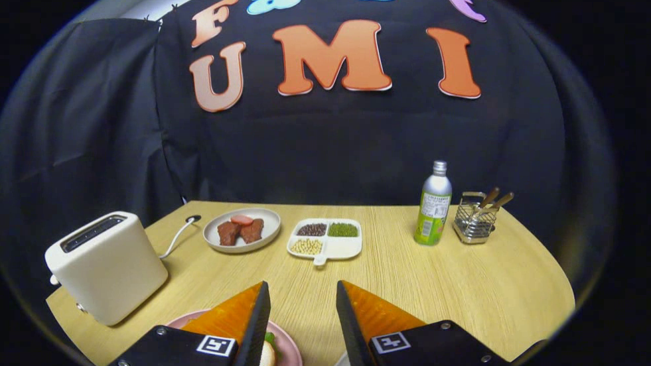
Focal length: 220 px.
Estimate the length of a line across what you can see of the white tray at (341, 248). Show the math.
Real span: about 15.4 cm
Opposite edges: (288, 242), (362, 242)
Span in pixels = 362 - 288 = 74 px
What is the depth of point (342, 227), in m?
0.487
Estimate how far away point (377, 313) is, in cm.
9.3
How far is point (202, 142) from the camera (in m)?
0.907
